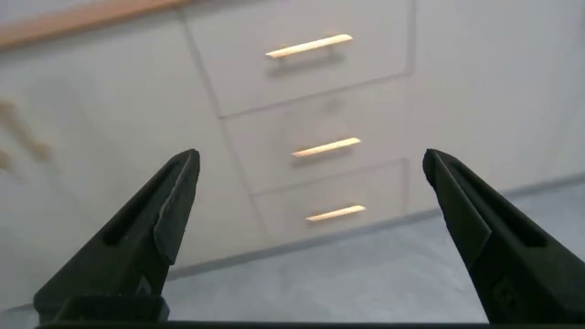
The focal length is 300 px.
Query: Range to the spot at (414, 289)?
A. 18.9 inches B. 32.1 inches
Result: B
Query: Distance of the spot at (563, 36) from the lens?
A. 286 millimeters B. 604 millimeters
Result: B
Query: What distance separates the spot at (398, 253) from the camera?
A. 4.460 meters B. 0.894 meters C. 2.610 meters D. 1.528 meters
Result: B
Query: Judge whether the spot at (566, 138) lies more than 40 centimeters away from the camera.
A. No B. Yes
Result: B
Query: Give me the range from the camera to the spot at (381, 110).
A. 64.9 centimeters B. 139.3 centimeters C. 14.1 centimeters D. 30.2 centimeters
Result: A
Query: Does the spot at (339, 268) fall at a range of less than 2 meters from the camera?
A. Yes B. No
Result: A
